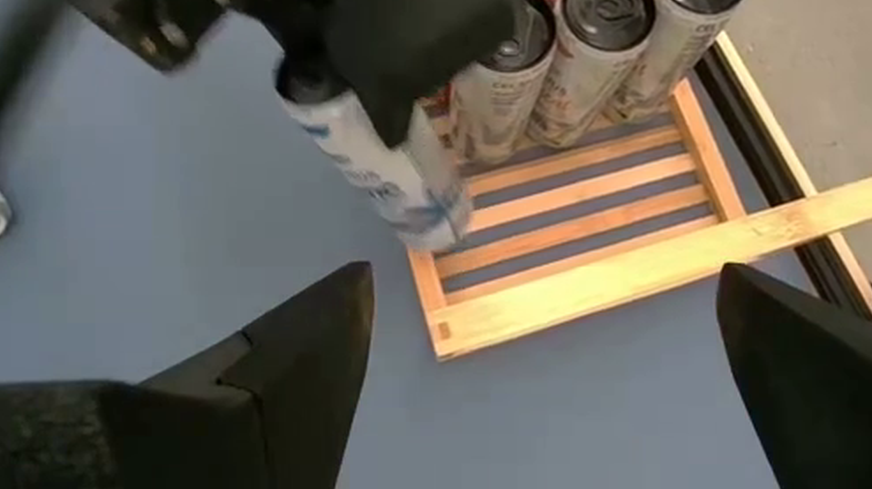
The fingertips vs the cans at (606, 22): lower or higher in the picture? lower
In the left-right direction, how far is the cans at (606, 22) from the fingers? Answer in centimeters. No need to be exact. 5 cm right
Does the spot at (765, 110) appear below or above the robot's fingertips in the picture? above
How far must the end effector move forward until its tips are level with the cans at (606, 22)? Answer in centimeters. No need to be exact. 23 cm
